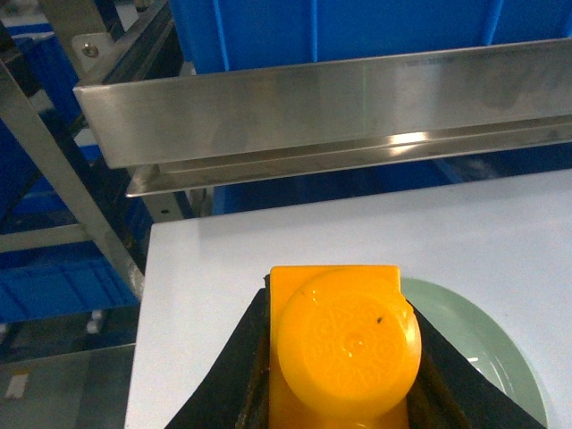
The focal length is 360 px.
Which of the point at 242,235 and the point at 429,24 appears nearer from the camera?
the point at 429,24

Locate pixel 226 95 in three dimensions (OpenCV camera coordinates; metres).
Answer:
(-0.050, -0.096, 0.269)

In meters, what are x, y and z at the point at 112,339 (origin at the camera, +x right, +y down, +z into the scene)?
(-0.433, 0.276, 0.853)

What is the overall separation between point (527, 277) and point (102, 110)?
15.88 inches

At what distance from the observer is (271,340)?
79 millimetres

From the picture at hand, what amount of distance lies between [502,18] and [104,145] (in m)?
0.319

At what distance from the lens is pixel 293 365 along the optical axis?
6.7 centimetres

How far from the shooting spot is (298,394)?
0.222 feet

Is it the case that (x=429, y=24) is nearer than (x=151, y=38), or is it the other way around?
(x=429, y=24)

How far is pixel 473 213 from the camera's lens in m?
0.400

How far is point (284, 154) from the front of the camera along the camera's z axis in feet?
1.126

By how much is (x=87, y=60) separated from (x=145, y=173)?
0.131 meters

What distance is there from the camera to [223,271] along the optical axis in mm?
358

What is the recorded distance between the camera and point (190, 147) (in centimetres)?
29.4

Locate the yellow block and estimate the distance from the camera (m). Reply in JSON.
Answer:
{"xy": [345, 344], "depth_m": 0.066}

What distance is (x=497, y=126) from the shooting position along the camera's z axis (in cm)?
35.0

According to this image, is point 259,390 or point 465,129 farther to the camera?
point 465,129

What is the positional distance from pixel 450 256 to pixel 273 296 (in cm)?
32.6
